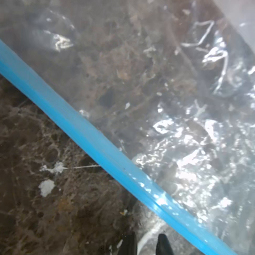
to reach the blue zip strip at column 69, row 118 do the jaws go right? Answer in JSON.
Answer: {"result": false}
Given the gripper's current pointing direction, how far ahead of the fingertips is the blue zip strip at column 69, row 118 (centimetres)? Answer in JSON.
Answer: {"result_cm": 3.8}
